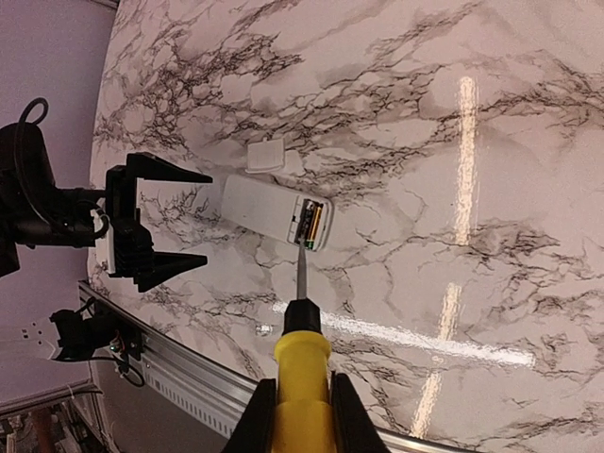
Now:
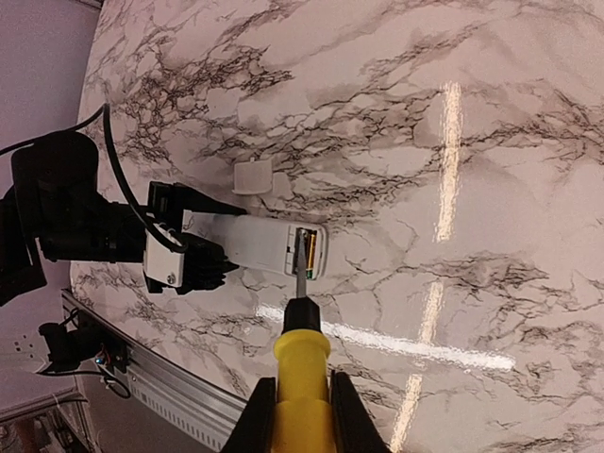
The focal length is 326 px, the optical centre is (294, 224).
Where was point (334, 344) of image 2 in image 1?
[345, 322]
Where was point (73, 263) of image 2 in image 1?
[89, 253]
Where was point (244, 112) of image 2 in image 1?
[257, 95]
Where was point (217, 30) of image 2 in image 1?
[230, 21]
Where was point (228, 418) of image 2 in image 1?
[241, 402]
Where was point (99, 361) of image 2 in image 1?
[114, 349]
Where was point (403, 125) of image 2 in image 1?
[409, 99]
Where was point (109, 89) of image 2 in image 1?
[127, 82]
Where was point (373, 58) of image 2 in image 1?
[378, 38]
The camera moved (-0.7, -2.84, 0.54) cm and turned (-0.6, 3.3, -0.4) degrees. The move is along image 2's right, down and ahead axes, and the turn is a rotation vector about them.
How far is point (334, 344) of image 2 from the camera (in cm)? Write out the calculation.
In image 1: (345, 322)
Lens distortion: too large to triangulate
Depth by eye ≈ 30.7 cm
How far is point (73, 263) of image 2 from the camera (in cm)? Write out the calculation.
In image 1: (89, 253)
Lens distortion: too large to triangulate
Depth by eye ≈ 60.3 cm
